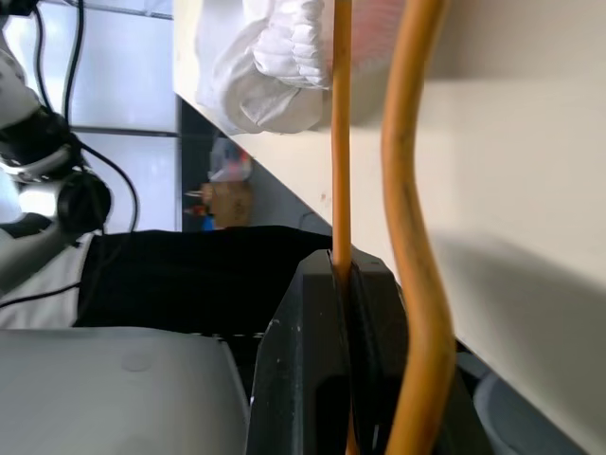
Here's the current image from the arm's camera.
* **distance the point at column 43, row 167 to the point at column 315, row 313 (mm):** 379
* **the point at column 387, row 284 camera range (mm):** 71
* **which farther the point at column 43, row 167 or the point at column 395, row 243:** point at column 43, row 167
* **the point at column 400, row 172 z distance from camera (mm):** 62
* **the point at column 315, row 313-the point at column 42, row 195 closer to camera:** point at column 315, row 313
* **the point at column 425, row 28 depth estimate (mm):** 59
